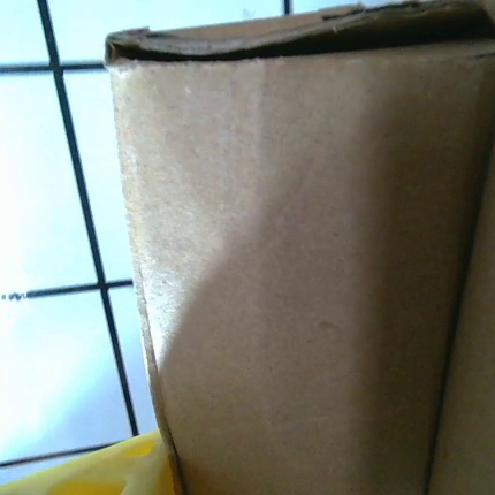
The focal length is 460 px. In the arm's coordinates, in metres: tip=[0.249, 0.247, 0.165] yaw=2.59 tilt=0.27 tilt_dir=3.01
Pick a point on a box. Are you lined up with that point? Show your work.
Box: pixel (311, 155)
Going straight down, the gripper lands at: (294, 448)
Gap right in the picture ~ -0.002 m
Gap up in the picture ~ 0.060 m
Picture right, in the arm's axes = (cos(yaw), sin(yaw)) = (cos(2.59), sin(2.59)) = (-0.852, 0.524)
Picture up, in the arm's axes = (-sin(yaw), cos(yaw)) = (-0.524, -0.852)
Move = gap right * picture right + gap up * picture up = -0.002 * (-0.852, 0.524) + 0.060 * (-0.524, -0.852) = (-0.030, -0.052) m
Target = tip + move = (0.249, 0.247) + (-0.030, -0.052) = (0.219, 0.195) m
Distance to move = sqrt((-0.030)**2 + (-0.052)**2) = 0.060 m
Lined up (within 0.02 m)? 0.060 >= 0.02, so no
